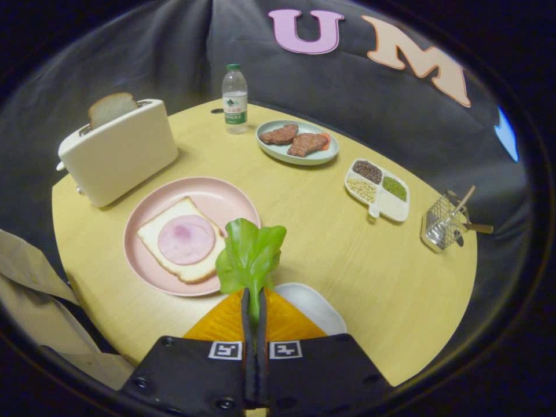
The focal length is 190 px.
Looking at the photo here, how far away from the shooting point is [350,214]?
1.106ft

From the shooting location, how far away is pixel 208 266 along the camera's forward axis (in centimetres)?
21.7

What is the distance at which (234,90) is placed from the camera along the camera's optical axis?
0.359m

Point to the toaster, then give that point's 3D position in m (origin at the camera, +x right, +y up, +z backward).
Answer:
(119, 153), at (-0.270, 0.115, -0.230)

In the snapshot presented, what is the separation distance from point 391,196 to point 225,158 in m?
0.378

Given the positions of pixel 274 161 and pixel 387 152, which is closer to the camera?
pixel 274 161

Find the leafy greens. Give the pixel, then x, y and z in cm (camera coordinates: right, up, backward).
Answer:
[251,253], at (-2.1, -4.2, -14.7)

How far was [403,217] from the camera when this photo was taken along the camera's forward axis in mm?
327

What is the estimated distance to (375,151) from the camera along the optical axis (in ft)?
1.800

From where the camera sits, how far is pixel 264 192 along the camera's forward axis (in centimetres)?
35.1

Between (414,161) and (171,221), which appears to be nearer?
(171,221)

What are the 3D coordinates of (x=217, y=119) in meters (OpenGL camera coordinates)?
(-0.187, 0.335, -0.533)

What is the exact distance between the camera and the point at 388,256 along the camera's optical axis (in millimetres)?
289

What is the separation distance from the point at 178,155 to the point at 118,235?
0.259 metres

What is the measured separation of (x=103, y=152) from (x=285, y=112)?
661 mm

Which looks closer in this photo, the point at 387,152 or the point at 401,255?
the point at 401,255

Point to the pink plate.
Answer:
(223, 197)

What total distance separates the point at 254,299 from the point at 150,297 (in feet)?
0.619

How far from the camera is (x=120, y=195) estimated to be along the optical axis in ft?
0.915

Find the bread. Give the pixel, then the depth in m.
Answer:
(194, 272), 0.208 m

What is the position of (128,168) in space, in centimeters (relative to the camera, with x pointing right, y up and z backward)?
(-27.4, 9.0, -26.7)

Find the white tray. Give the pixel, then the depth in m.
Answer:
[313, 304], 0.224 m
